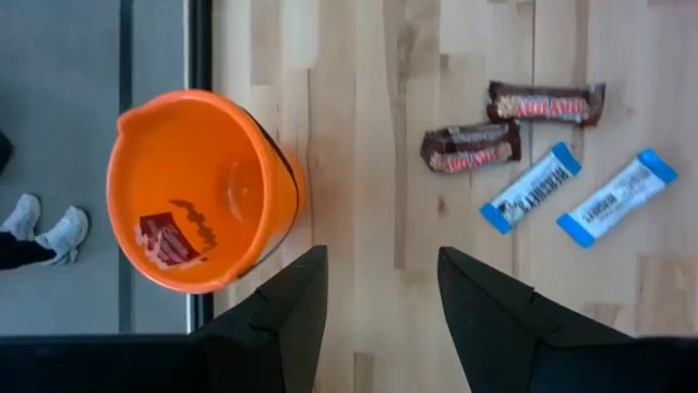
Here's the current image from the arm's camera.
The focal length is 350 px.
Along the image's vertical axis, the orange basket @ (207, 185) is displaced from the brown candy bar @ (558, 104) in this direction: down.
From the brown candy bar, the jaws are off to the left as seen in the photo.
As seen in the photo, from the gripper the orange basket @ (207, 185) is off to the left.
